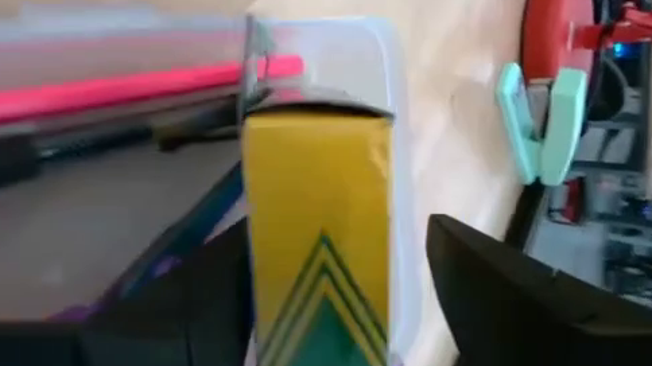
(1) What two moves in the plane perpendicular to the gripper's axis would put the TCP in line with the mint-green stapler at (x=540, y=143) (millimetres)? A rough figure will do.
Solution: right 184 millimeters, down 58 millimeters
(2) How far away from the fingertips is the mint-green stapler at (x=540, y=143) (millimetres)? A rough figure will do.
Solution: 309 millimeters
